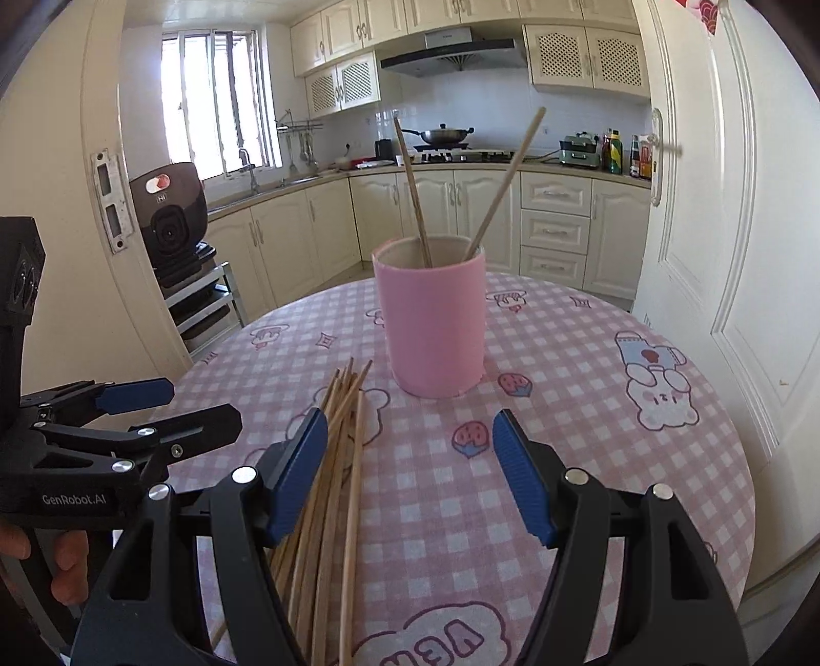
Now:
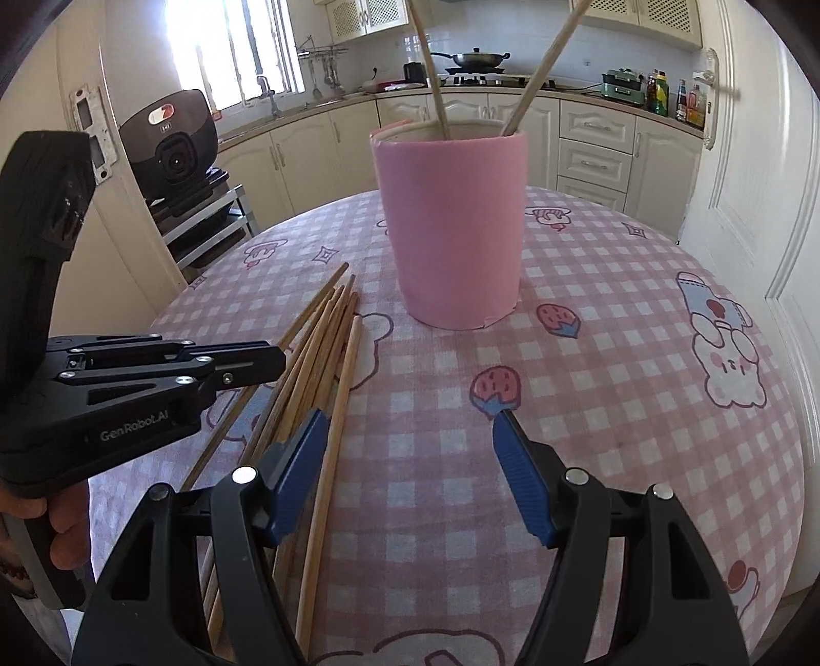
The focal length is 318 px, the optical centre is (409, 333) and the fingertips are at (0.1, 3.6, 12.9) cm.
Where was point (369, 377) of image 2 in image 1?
[376, 435]
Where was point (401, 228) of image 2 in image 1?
[395, 325]
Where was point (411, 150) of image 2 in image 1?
[404, 273]
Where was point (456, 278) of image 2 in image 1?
[436, 360]
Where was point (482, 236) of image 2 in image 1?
[453, 329]
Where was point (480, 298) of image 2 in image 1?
[455, 375]
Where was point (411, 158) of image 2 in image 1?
[403, 276]
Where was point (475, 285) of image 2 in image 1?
[450, 364]
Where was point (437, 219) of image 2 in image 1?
[422, 320]
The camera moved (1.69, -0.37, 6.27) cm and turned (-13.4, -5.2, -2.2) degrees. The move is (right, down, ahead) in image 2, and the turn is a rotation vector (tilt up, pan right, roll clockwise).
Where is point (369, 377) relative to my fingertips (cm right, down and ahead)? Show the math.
Same point in image 1: (376, 435)
Lens distortion: small
Corrected for the turn = (376, 435) rotated by (13.4, 5.2, 2.2) degrees = (404, 356)
Disparity in x = 404 - 369 = 35 px
Pixels from centre = 404 - 409 = -5 px
Depth = (focal length × move right - pixels from centre × move ahead) / disparity = (318 × 1.69 - (-5) × 6.27) / 35 = (537.42 - (-31.35)) / 35 = 568.77 / 35 = 16.3 cm
Right of the camera = (x - centre x) × depth / focal length = (369 - 409) × 16.3 / 318 = -2.1 cm
Down from the camera = (y - centre y) × depth / focal length = (377 - 333) × 16.3 / 318 = 2.3 cm
Offset = (right, down, depth) - fingertips = (-2.1, 2.3, 16.3) - (0.1, 3.6, 12.9) = (-2.2, -1.3, 3.4) cm
Between the fingers? no
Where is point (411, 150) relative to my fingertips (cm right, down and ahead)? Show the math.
Same point in image 1: (404, 273)
Lens distortion: too large to triangulate
Depth by eye ≈ 11.4 cm
Right of the camera ≈ 0.1 cm
Down from the camera ≈ -7.5 cm
Offset = (right, down, depth) - fingertips = (0.1, -7.5, 11.4) - (0.1, 3.6, 12.9) = (0.0, -11.1, -1.5) cm
Between the fingers? no
